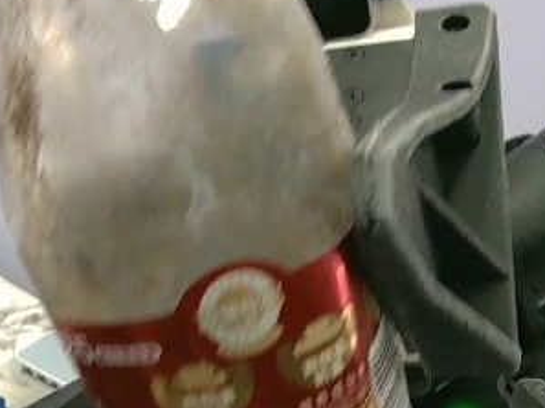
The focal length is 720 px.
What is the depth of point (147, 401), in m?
0.110
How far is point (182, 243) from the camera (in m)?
0.097
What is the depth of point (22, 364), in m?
0.710
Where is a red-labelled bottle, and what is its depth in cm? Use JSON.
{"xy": [175, 138], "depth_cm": 9.2}
